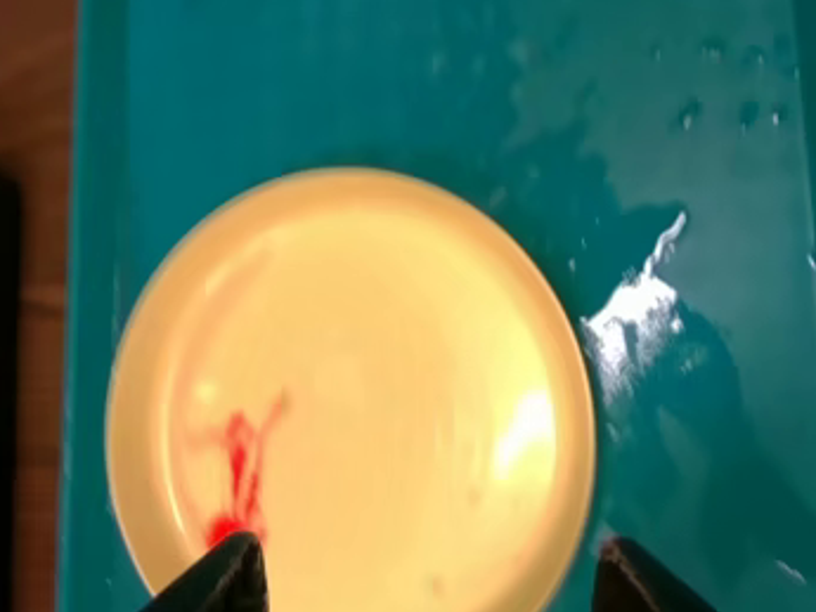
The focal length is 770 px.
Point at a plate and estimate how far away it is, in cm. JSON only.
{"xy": [351, 395], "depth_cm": 28.9}
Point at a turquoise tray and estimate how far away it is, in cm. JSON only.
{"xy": [561, 41], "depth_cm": 28.2}
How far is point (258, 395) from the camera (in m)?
0.301
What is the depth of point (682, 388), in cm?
25.5
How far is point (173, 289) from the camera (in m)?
0.304
